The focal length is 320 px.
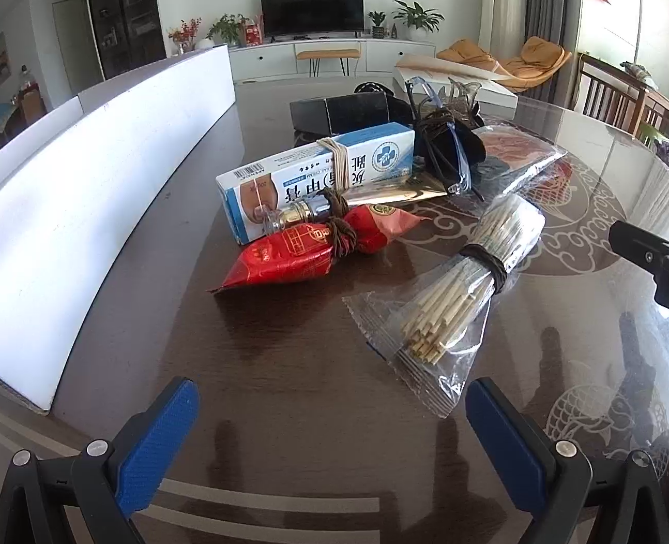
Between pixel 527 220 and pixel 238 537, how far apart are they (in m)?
0.210

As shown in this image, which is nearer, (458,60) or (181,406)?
(181,406)

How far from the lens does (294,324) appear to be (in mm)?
154

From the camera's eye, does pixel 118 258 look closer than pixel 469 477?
No

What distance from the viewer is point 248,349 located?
0.145 metres

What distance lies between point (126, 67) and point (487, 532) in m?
3.764

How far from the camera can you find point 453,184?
196 millimetres

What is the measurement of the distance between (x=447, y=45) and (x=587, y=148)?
8.814 ft

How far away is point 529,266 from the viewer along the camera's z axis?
7.01 inches

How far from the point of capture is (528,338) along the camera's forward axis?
5.61 inches

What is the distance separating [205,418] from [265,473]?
0.120 ft

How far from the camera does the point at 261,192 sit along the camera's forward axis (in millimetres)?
180

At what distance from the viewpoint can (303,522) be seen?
0.091 m

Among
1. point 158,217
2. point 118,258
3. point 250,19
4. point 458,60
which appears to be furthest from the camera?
point 250,19

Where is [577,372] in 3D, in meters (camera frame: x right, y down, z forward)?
(0.128, 0.050, 0.125)

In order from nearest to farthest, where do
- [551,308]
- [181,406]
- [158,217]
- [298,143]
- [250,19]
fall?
[181,406] → [551,308] → [158,217] → [298,143] → [250,19]

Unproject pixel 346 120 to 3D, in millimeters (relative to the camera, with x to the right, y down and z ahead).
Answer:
(10, -125, 244)

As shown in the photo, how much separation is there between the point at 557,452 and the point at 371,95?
269 mm

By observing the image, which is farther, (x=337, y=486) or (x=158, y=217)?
(x=158, y=217)

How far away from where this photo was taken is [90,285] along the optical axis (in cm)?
16.3

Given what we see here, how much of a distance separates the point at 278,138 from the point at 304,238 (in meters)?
0.204

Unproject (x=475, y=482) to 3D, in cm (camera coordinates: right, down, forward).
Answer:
(5.7, 8.3, 9.8)

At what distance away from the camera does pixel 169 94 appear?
245 mm
